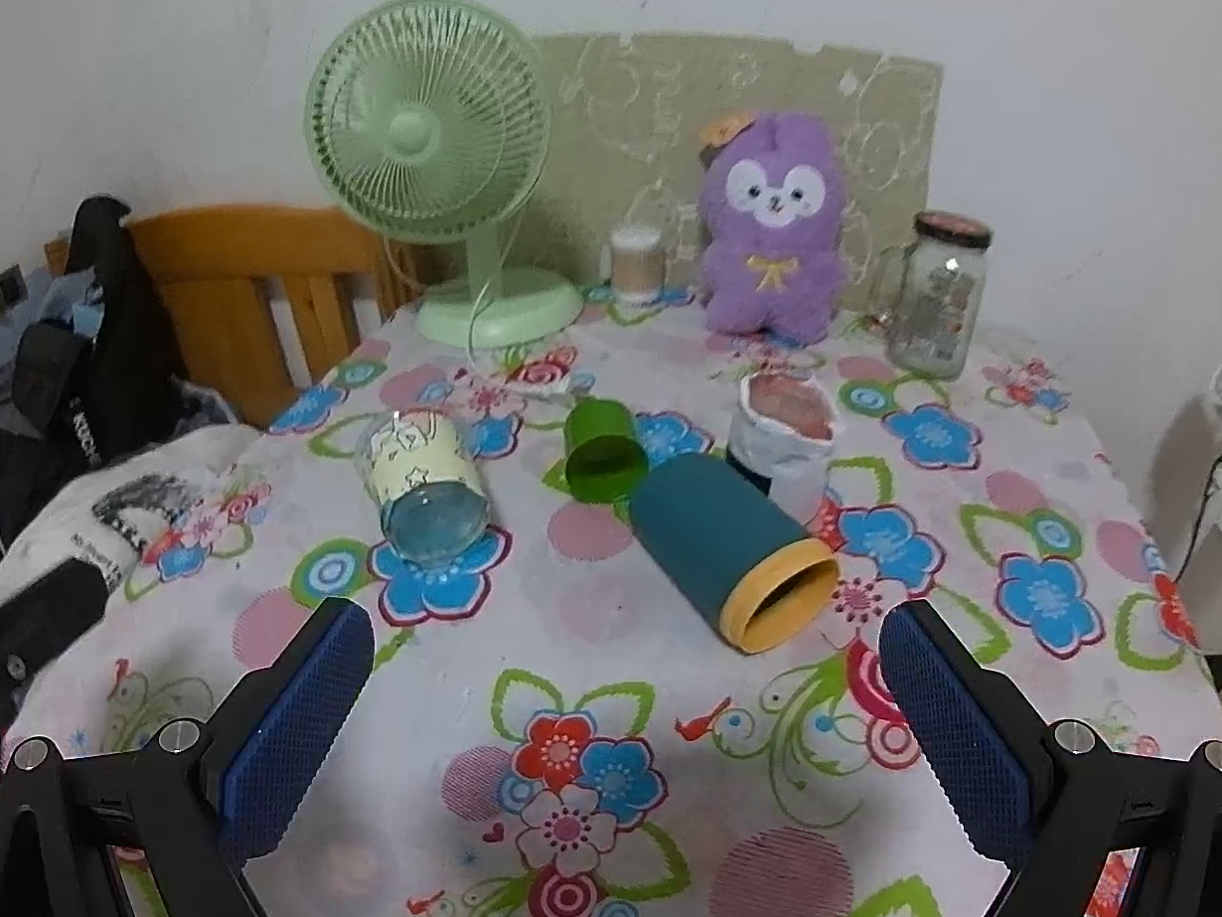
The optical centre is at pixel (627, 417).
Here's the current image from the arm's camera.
Query: Express the location of the green fan relative to the camera as a 3D vector in meters, with the axes being x right, y up, z backward.
Result: (-0.139, 0.207, -0.440)
Query: What would the coordinates of the purple plush toy be in the camera's reference frame (x right, y up, z backward), in meters?
Result: (0.133, 0.185, -0.522)
Query: In the camera's frame, with x right, y up, z backward, what is the (x, y, z) position of the small white pouch in meters?
Result: (0.088, -0.002, -0.328)
